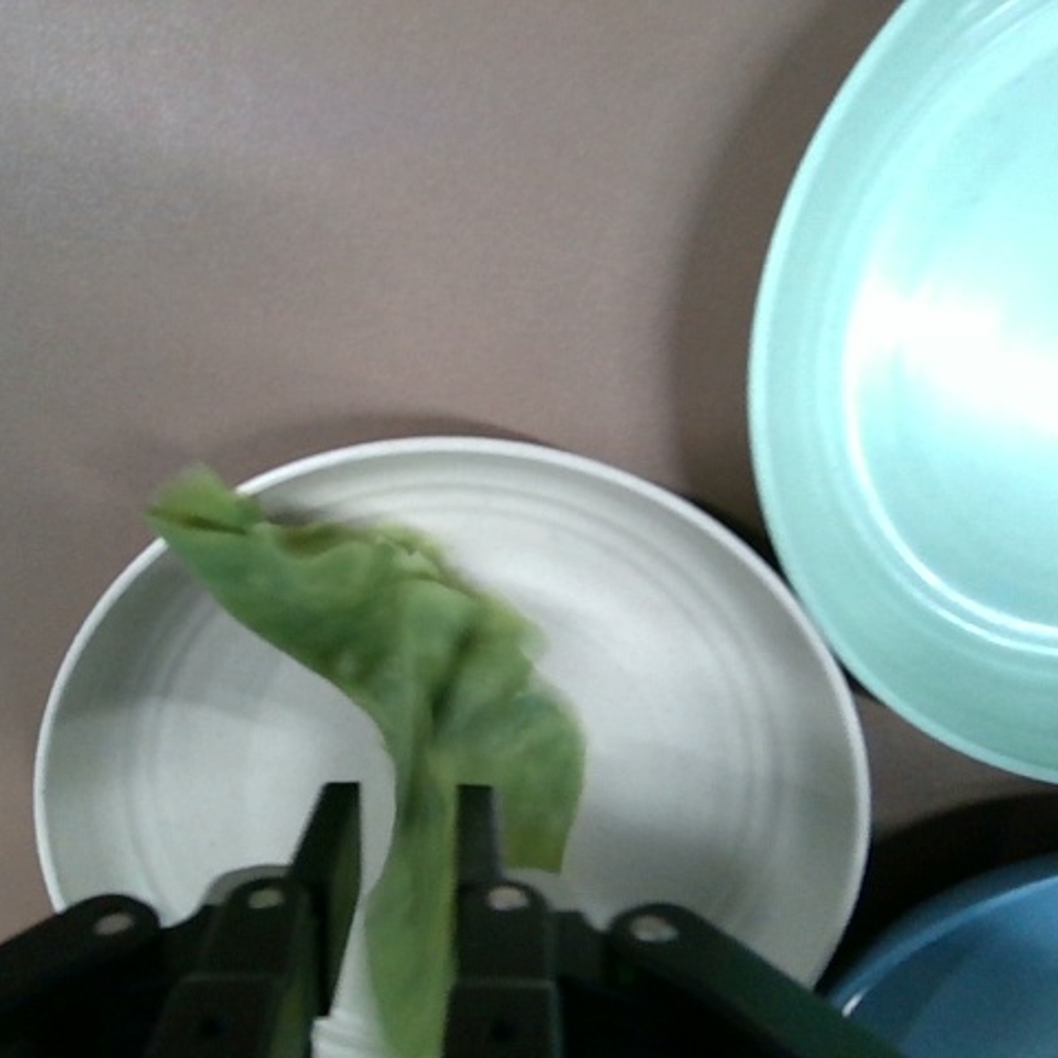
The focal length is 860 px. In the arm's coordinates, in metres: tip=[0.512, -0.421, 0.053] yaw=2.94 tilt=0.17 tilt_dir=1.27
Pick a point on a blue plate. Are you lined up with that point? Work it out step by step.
Blue plate: pixel (955, 373)
Going straight down, the gripper lands at: (412, 818)
Error right in the image ≈ 0.120 m
Error up in the image ≈ 0.087 m
Image right, in the arm's axes = (cos(yaw), sin(yaw)) = (cos(2.94), sin(2.94)) = (-0.980, 0.200)
Image up, in the arm's axes = (-sin(yaw), cos(yaw)) = (-0.200, -0.980)
Move = error right · image right + error up · image up = 0.120 · (-0.980, 0.200) + 0.087 · (-0.200, -0.980) = (-0.135, -0.061) m
New position = tip + move = (0.512, -0.421) + (-0.135, -0.061) = (0.377, -0.482) m
Length of the move = √((-0.135)² + (-0.061)²) = 0.148 m
Lined up (within 0.02 m)? 0.148 ≥ 0.02, so no
